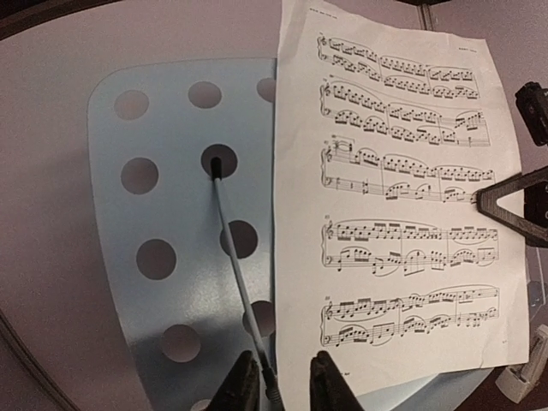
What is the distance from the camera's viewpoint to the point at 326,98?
0.569 ft

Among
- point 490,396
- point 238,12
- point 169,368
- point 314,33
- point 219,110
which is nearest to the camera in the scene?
point 169,368

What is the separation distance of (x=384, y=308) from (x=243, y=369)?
11.0 centimetres

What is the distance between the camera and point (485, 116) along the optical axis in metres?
0.18

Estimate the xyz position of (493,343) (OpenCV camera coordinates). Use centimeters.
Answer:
(16.8, 10.2, 17.0)

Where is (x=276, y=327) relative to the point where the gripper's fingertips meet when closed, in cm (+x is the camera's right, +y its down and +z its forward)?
(-0.4, 0.4, 4.6)

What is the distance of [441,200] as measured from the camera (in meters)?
0.18

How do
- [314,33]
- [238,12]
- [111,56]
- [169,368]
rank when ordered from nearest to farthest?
[169,368]
[314,33]
[111,56]
[238,12]

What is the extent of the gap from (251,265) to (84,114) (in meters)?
0.42

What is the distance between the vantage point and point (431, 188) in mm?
184

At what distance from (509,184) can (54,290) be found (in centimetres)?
69.8

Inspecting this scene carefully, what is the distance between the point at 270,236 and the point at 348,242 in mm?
46

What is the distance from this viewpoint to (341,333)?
14.8 centimetres

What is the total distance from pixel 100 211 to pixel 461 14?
0.88 m

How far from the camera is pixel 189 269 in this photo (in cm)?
13.3

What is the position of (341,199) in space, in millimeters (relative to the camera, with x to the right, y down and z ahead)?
(35, -9, 165)

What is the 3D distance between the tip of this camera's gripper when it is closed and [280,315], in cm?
4.8

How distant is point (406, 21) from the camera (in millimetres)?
615

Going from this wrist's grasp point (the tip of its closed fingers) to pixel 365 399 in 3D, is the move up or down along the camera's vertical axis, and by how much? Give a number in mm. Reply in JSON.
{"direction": "down", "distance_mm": 58}

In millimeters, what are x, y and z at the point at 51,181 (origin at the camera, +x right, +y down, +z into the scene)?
(-396, -57, 388)

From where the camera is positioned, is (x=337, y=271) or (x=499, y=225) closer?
(x=337, y=271)

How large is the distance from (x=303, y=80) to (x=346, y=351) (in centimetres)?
16.7

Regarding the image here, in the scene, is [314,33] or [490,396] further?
[490,396]

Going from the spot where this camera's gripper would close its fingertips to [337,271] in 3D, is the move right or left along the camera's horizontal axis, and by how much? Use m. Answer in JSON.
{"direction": "right", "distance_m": 0.030}

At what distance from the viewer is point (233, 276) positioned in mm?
140

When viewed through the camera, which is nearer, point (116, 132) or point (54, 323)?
point (116, 132)

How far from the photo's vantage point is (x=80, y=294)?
462mm
